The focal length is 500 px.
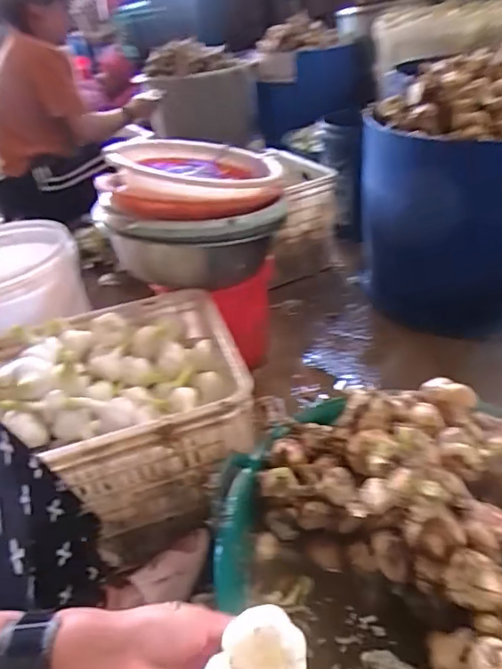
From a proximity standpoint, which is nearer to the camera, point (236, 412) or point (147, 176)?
point (236, 412)

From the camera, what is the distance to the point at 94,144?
1770 millimetres

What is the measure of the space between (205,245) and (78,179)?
864 mm

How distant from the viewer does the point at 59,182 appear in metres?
1.666

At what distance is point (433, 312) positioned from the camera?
1501 mm

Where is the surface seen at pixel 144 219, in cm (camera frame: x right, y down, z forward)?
(-19.5, -21.1, 92.0)

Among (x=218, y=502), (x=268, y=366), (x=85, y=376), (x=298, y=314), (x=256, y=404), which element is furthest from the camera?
(x=298, y=314)

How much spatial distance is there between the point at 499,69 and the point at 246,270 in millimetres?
737

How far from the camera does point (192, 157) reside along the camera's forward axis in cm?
120.1

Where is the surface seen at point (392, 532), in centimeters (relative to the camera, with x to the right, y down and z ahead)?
(17.0, 23.8, 60.5)

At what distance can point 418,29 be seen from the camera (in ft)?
7.568

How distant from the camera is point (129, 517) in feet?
2.528

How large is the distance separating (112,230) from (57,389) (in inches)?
13.06

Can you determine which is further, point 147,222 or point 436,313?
point 436,313

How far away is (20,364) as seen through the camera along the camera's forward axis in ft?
2.609

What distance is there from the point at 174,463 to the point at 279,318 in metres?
0.735

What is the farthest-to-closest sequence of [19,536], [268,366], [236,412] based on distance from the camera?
[268,366] > [236,412] > [19,536]

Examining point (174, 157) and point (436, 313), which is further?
point (436, 313)

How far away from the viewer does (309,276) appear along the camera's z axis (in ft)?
5.218

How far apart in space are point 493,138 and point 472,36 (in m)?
1.286

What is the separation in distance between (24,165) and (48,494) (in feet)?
4.710

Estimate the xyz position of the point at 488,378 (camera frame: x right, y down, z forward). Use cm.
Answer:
(52.6, 9.8, 111.6)

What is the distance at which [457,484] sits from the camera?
60.2 centimetres
